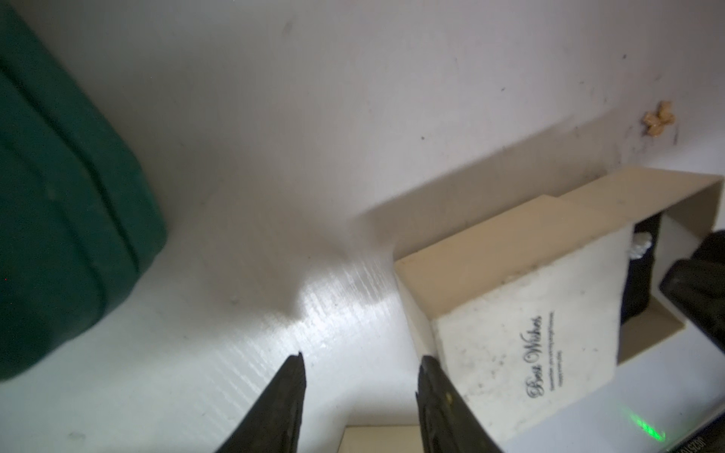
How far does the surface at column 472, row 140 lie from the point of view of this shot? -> around 98 mm
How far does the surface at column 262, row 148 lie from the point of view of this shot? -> around 84 mm
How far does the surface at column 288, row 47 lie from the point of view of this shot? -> around 77 mm
